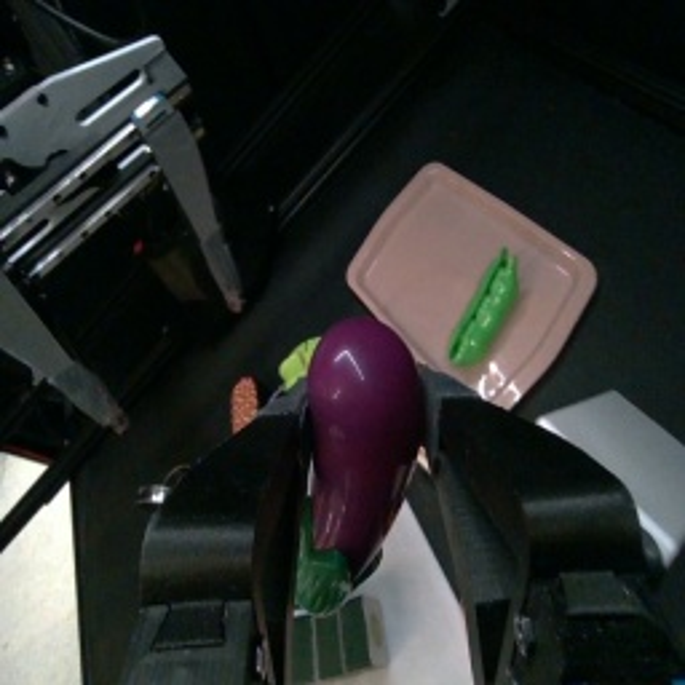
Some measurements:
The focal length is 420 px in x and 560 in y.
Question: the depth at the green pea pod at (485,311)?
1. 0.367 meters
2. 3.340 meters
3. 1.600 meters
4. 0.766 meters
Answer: 1

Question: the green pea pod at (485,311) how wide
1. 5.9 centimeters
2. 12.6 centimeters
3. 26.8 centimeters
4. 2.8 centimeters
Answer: 4

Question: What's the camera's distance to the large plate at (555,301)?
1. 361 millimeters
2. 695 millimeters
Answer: 1

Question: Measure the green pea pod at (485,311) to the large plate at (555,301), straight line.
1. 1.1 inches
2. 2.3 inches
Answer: 2

